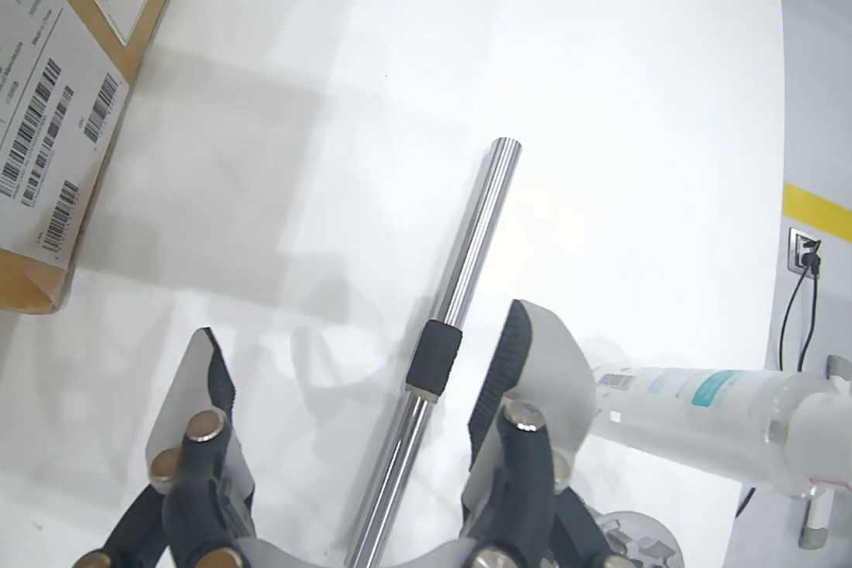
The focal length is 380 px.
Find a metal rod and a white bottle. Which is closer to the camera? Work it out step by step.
Metal rod: at (410, 417), depth ~ 18.2 cm
White bottle: at (787, 432), depth ~ 10.5 cm
Comparison: 10.5 < 18.2
Closer to the camera: white bottle
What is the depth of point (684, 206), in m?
0.218
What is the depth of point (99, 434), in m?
0.181
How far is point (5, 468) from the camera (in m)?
0.175
